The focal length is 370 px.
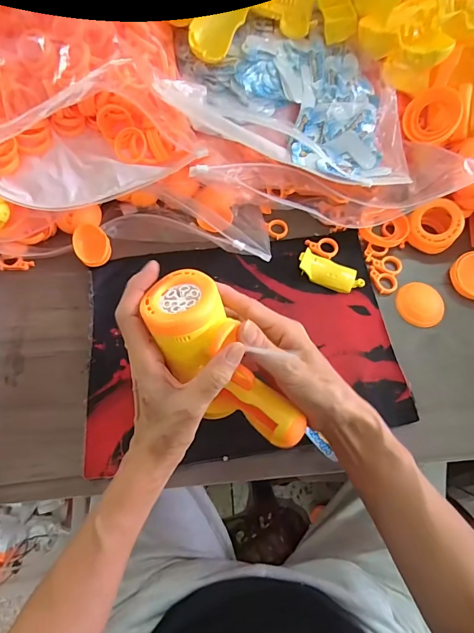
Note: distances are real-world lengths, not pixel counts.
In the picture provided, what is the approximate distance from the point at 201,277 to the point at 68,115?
263mm

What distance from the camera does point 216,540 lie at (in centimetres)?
47.3

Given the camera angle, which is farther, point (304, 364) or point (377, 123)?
point (377, 123)

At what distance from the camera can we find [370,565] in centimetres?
44.6

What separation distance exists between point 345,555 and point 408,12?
24.96 inches

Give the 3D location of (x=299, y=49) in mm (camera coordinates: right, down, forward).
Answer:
(69, -296, 414)

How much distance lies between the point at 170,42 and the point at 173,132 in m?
0.11

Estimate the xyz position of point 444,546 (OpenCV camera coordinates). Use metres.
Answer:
(0.158, 0.175, 0.283)

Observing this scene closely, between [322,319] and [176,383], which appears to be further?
[322,319]

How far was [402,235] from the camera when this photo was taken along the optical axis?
44.9cm

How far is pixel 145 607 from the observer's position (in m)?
0.38

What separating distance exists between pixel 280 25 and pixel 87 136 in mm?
245

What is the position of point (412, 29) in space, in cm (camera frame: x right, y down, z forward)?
(19.0, -31.0, 40.2)

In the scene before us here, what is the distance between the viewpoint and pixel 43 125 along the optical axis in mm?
392

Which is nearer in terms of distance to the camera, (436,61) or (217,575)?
(436,61)

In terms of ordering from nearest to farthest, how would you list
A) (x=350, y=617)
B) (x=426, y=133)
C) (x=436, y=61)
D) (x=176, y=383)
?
(x=176, y=383) → (x=436, y=61) → (x=350, y=617) → (x=426, y=133)

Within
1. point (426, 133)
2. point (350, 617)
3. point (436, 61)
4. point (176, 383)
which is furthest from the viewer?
point (426, 133)

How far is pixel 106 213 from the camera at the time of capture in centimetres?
44.5

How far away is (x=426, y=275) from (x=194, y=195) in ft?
0.96

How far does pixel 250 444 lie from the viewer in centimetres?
37.0

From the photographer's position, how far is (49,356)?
385mm

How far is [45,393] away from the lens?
1.211 feet

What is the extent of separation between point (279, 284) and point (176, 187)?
166mm
